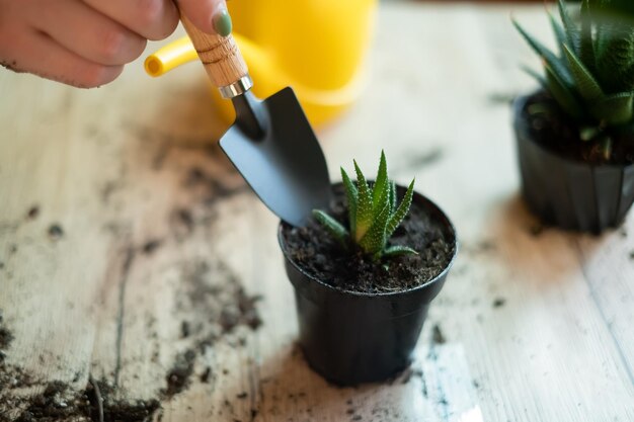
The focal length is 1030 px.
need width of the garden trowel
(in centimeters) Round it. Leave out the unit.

4

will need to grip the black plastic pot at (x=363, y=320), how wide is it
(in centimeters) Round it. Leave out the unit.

8

